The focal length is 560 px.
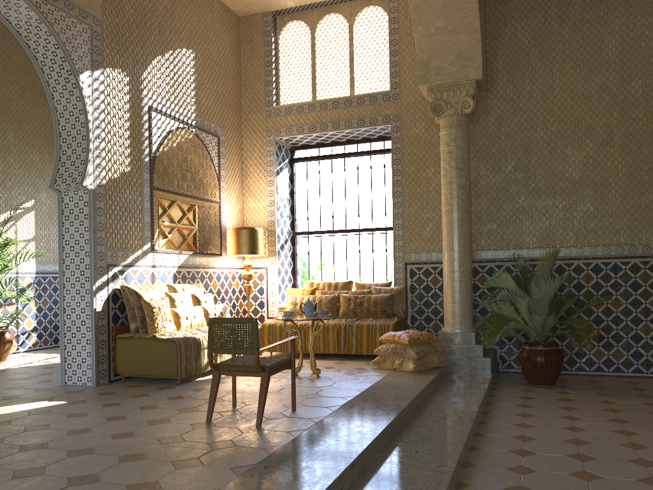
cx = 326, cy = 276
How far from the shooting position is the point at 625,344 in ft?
35.4

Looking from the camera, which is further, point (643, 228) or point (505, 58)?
point (505, 58)

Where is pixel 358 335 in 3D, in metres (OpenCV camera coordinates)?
(0.63, 1.18, 11.23)

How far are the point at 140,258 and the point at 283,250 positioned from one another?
4.32 meters

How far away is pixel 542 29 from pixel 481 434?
8428 millimetres

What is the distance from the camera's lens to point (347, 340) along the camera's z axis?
11.3 m

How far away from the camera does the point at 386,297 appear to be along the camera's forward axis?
1168 cm

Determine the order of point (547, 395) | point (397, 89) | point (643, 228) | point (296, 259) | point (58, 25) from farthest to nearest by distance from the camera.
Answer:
point (296, 259)
point (397, 89)
point (643, 228)
point (547, 395)
point (58, 25)

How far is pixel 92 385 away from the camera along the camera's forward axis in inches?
349

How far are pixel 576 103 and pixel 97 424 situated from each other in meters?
10.2

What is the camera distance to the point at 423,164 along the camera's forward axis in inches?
477

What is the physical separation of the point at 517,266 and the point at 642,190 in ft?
9.38

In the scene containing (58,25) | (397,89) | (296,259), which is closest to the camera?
(58,25)

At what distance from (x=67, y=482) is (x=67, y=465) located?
0.48m

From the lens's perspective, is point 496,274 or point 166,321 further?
point 496,274

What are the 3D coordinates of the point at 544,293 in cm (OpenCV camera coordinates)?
(378, 29, 981)

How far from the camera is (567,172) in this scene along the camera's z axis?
36.5 feet

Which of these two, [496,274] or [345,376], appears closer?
[345,376]

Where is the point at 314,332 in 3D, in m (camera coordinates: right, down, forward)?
(-0.21, 0.93, 9.44)

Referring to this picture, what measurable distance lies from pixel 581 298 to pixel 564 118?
3575 millimetres

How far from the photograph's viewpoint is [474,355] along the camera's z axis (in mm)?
10647

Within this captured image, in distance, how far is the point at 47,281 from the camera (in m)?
14.4

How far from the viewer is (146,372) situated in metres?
8.99
